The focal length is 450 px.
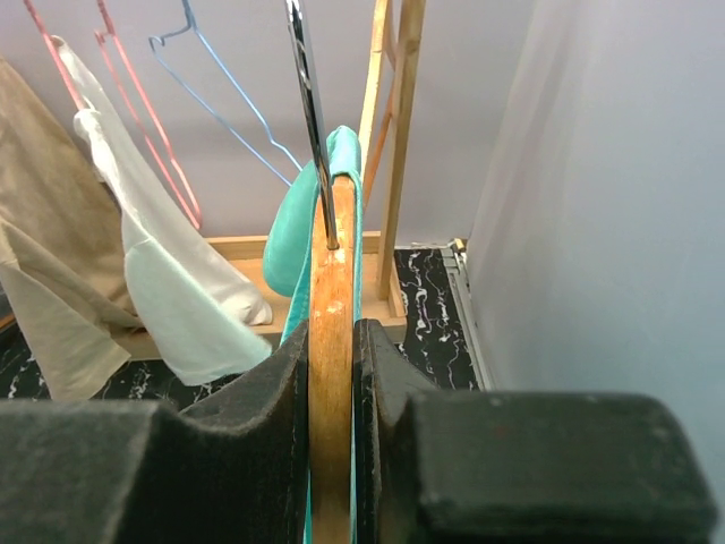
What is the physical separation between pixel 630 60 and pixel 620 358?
0.27 metres

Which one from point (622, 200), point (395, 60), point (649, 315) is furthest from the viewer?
point (395, 60)

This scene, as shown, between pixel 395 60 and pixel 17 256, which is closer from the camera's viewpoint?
pixel 17 256

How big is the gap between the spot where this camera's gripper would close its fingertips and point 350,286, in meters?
0.04

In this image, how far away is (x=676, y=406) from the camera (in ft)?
1.10

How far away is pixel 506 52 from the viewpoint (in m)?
0.67

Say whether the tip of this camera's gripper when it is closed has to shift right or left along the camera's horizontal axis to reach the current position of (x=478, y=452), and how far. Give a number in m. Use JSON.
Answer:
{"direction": "right", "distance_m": 0.016}

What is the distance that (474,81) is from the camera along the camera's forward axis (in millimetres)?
701

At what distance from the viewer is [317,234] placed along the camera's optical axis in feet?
0.39

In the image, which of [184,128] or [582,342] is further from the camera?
[184,128]

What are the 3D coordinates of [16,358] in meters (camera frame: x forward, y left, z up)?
(0.709, 0.558, -0.133)

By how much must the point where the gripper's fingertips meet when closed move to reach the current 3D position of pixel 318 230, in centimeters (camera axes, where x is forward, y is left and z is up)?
(-3.2, 0.4, 2.9)

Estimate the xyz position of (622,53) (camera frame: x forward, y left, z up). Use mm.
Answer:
(400, -235, 202)

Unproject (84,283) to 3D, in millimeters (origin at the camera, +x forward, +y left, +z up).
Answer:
(514, 325, -9)

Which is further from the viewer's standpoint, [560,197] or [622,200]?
[560,197]

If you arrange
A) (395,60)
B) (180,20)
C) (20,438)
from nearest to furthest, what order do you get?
(20,438)
(395,60)
(180,20)

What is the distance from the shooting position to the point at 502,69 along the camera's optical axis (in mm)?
686

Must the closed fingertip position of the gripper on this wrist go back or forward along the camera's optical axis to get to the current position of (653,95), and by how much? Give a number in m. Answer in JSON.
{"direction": "forward", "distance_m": 0.210}

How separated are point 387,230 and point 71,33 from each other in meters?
0.54

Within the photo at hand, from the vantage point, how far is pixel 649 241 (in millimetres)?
364

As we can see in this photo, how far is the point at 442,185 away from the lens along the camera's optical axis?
85.0 centimetres

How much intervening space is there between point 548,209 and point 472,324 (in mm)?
309

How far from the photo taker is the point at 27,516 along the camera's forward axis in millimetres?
29

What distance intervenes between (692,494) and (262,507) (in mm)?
50

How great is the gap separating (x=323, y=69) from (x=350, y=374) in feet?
2.24

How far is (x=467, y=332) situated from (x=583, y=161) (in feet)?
1.28

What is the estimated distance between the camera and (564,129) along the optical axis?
1.679ft
